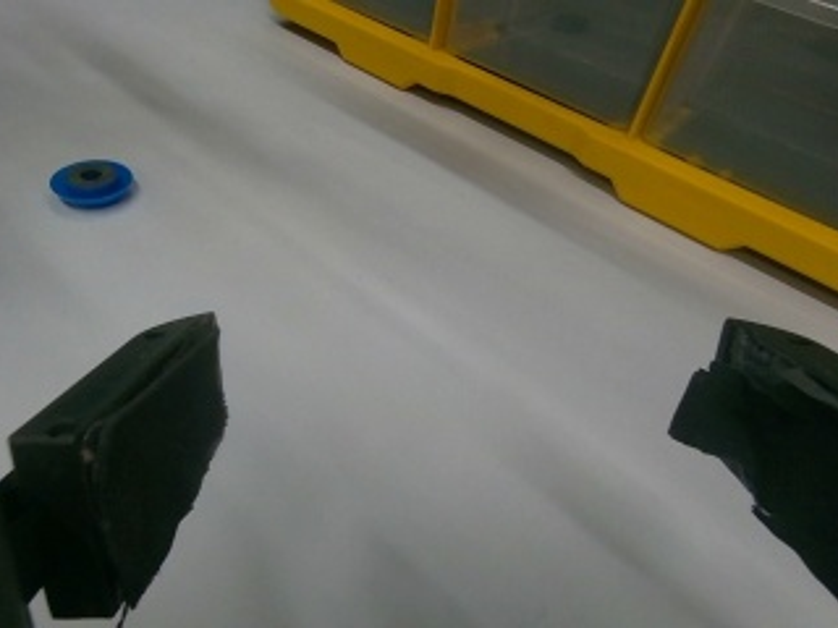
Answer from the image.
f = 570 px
Prompt: Jaw opening for the blue disc located at <92, 184>, in mm?
Response: ~29 mm

Prompt: What distance is the blue disc located at <92, 184> from the camera at, in mm?
Response: ~217 mm

